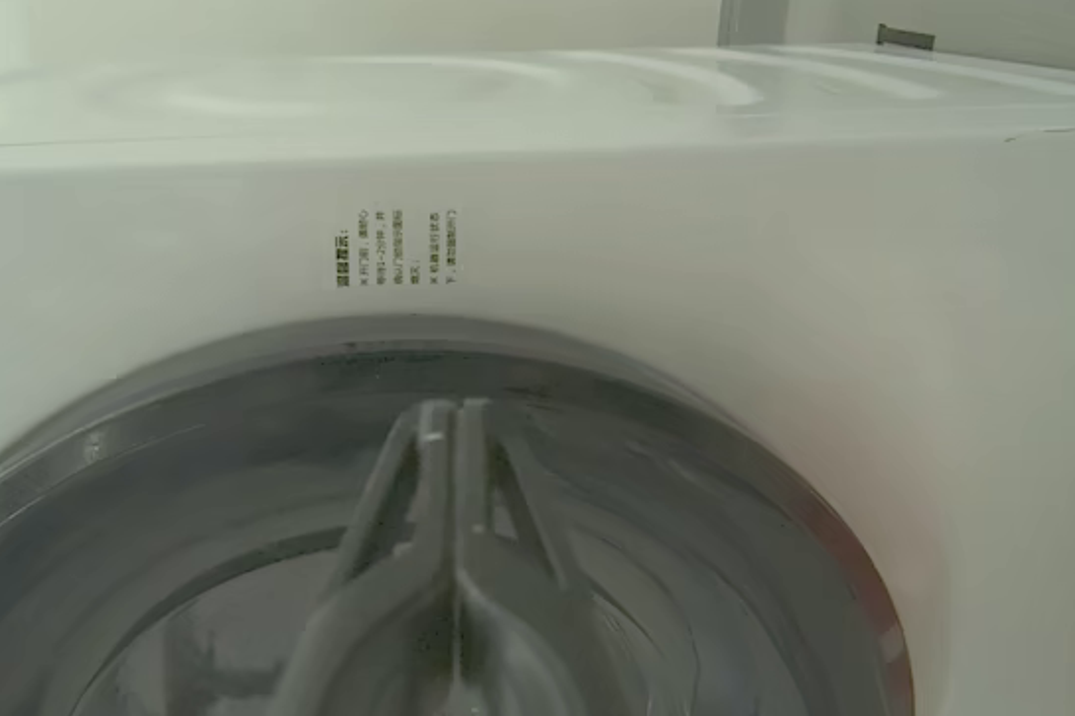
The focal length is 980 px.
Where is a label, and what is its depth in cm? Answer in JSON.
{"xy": [393, 249], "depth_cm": 37.2}
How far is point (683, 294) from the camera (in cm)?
39.7
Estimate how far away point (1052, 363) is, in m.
0.44
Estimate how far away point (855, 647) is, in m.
0.44
